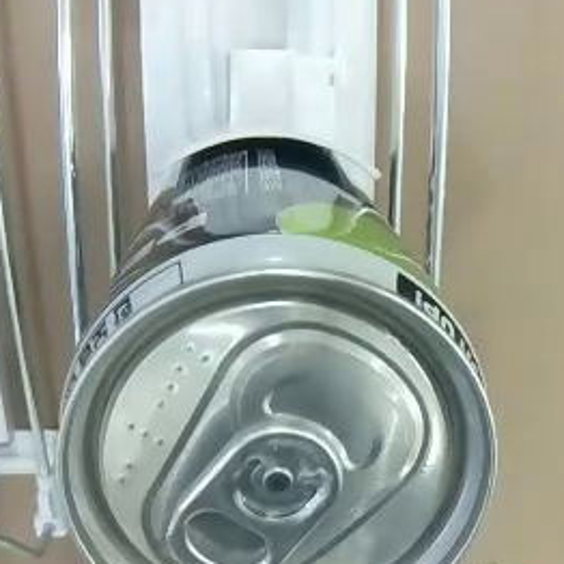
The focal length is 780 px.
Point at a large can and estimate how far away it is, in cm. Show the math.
Location: (278, 448)
Opposite edges: (81, 544), (429, 283)
Size in pixels = sqrt((429 - 81)^2 + (544 - 283)^2) = 435 px
Physical size ≈ 5.4 cm
Distance from the camera = focal length * physical size / size in pixels = 780 * 5.4 / 435 = 9.7 cm
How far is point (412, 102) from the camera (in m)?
0.215
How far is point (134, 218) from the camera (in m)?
0.226
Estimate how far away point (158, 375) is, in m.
0.090
